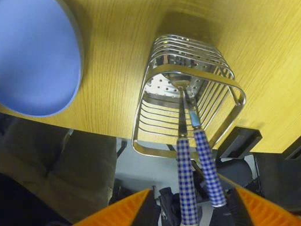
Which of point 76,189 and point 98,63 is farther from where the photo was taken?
point 76,189

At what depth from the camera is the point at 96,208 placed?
38.7 cm

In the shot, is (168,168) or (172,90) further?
(168,168)

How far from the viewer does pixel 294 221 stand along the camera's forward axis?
64mm

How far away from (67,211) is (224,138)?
36.9 cm

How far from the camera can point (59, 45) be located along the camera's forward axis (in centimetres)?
19.9

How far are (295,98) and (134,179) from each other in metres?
1.532

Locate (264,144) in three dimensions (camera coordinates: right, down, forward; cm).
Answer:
(23.5, 7.5, 34.1)

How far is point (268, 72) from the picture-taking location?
0.703ft

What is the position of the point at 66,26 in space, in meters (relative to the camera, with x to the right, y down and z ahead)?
(-0.100, -0.108, 0.178)

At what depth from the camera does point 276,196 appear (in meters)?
0.794

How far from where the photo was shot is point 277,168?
2.768ft

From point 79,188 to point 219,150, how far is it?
0.334 meters

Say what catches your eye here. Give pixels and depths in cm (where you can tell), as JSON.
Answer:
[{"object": "wooden table", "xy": [284, 18], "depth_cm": 15.3}, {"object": "wire cutlery holder", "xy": [160, 87]}, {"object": "blue plate", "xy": [24, 50]}]

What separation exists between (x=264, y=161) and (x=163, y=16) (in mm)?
1145

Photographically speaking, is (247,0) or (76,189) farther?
(76,189)

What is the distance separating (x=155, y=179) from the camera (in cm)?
156.2

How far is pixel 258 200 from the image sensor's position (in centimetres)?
9.7
